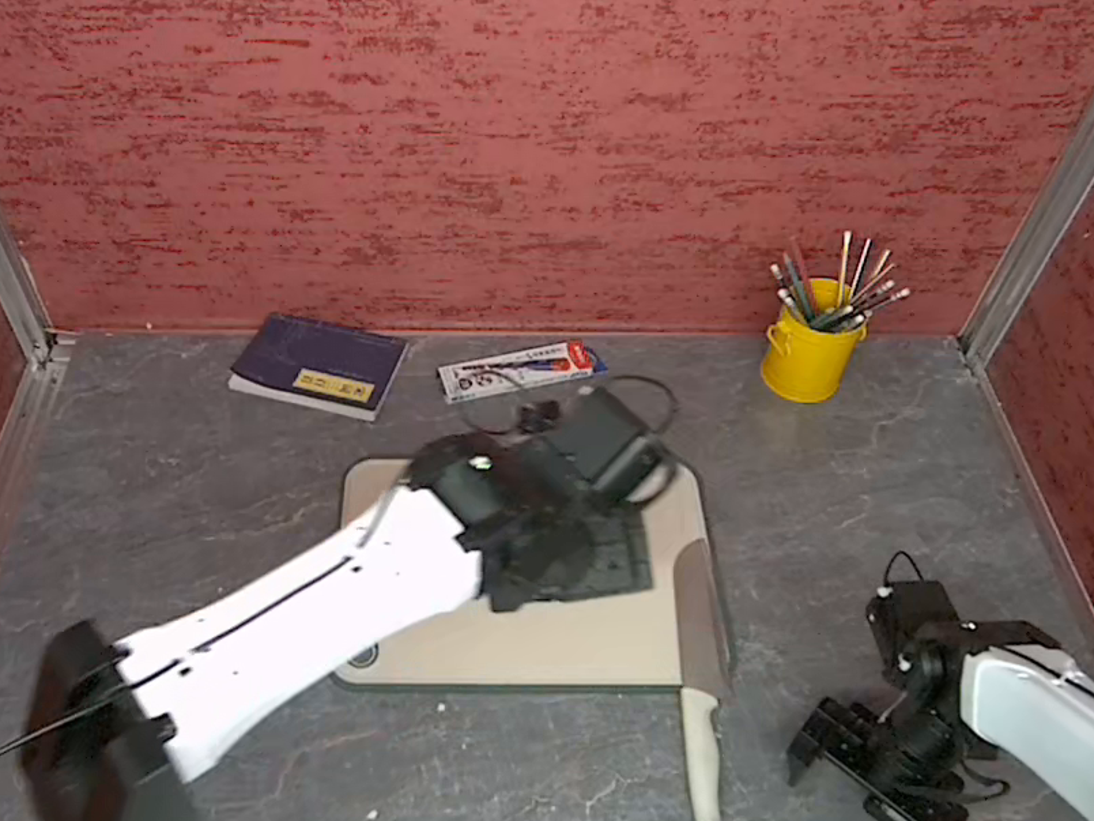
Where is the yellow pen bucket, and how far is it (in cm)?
(807, 365), 112.9 cm
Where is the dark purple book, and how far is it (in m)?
(327, 368), 1.184 m
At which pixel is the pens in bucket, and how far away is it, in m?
(866, 281), 1.106 m
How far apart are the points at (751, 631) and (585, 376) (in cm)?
36.2
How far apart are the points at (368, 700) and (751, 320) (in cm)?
69.1
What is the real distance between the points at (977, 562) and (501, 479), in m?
0.729
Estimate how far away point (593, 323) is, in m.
1.262
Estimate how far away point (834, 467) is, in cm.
111.8
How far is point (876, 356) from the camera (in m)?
1.223
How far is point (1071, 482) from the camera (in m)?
1.098
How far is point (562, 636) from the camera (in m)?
0.964
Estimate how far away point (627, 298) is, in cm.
123.4
